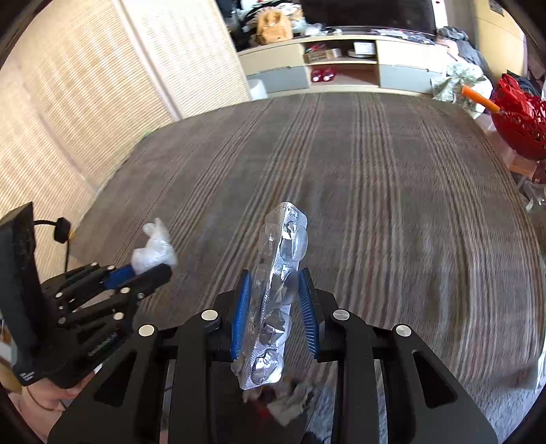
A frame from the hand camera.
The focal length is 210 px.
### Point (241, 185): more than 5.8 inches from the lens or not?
yes

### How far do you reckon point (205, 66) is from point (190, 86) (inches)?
5.5

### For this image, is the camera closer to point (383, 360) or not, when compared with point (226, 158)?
yes

